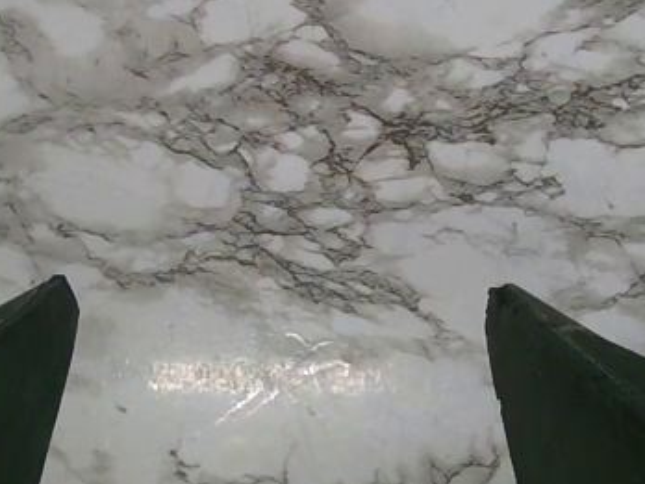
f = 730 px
<question>Report the depth value at the surface at (188, 273).
A: 78.2 cm
B: 36.0 cm</question>
<answer>B</answer>
<question>Where along the depth axis is the surface at (112, 245), counting from the camera?
A: 36.7 cm
B: 151.4 cm
C: 94.4 cm
D: 58.9 cm</question>
<answer>A</answer>
<question>What's the camera's distance to the surface at (427, 84)?
A: 22.1 cm
B: 37.7 cm
C: 13.0 cm
D: 7.6 cm</question>
<answer>B</answer>
<question>Judging by depth only, is the surface at (325, 407) nearer to the viewer than the surface at (634, 470)?
A: Yes
B: No</question>
<answer>B</answer>
